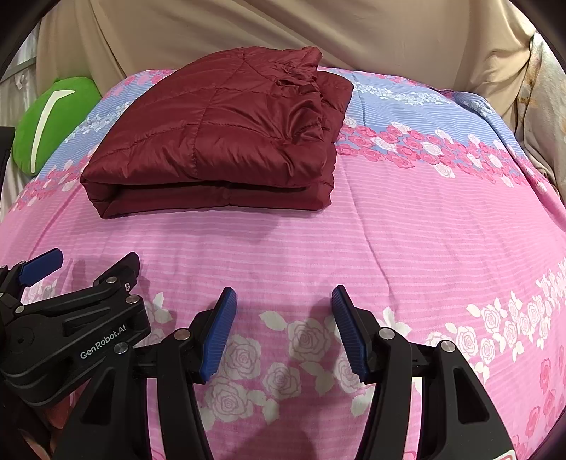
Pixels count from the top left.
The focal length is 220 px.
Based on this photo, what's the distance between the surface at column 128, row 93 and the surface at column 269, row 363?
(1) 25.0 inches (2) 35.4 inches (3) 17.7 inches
1
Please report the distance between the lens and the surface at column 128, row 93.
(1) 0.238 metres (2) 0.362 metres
2
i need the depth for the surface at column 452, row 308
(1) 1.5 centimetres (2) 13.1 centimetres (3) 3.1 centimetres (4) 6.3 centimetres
2
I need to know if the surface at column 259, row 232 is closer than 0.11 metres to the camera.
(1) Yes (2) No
2
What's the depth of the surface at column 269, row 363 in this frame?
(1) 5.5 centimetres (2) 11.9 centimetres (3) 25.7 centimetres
2
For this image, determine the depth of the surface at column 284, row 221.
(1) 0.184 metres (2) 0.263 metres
1
